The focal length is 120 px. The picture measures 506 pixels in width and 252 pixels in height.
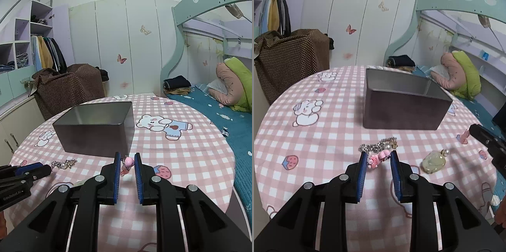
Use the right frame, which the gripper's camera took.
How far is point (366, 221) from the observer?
92 millimetres

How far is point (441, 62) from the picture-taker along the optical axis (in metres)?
1.320

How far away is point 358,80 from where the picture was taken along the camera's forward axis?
1.036 feet

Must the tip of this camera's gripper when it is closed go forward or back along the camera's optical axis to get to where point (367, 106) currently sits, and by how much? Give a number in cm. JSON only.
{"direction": "forward", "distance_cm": 2.9}

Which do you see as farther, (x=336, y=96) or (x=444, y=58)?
(x=444, y=58)

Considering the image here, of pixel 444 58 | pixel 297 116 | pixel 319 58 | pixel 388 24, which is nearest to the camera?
pixel 297 116

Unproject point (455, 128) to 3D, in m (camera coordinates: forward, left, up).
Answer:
(0.230, -0.172, -0.006)

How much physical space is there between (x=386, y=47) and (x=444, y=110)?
1.522 metres

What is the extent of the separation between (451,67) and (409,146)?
1485 millimetres

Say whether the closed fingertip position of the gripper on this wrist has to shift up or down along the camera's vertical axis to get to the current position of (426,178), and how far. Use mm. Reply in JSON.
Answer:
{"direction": "down", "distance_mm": 37}

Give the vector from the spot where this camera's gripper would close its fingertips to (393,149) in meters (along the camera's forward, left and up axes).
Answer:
(0.036, -0.021, 0.000)

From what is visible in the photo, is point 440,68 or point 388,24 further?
point 440,68

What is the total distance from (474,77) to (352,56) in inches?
61.72

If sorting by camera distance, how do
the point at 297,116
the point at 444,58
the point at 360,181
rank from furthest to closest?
the point at 444,58 > the point at 297,116 > the point at 360,181

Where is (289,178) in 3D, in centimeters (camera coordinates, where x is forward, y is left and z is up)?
(10.3, 11.0, -6.4)

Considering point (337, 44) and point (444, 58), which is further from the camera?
point (444, 58)

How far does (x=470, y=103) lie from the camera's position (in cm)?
116.4

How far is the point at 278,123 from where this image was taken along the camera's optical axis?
0.514ft

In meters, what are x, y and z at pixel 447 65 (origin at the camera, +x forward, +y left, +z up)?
(1.205, -0.864, 0.770)

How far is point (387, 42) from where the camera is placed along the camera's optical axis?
1270 mm

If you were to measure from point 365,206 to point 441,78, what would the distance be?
157.5cm

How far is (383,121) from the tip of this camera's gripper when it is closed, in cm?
6.4

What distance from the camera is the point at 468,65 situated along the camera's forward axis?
1033 millimetres

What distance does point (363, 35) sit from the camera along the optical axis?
112.5cm

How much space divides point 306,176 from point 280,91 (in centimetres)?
87.3

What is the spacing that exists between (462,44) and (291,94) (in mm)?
2248

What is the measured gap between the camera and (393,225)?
0.091 m
